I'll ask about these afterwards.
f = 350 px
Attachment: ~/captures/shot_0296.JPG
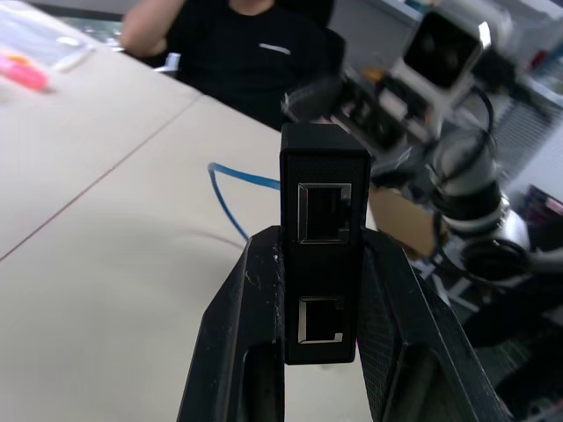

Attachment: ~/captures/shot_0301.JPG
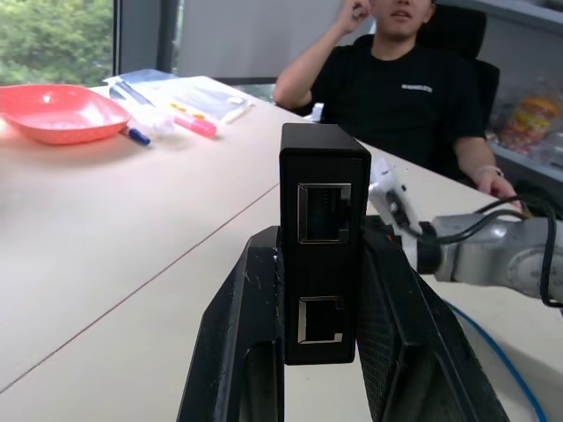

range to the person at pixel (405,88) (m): 0.953
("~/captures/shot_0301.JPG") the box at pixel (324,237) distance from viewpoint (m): 0.081
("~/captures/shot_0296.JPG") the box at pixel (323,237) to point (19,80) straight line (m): 0.458
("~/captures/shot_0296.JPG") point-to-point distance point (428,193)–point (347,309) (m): 0.270
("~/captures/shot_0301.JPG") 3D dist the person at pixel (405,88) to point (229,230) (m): 0.805
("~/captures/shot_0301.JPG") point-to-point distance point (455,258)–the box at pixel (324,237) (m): 0.245
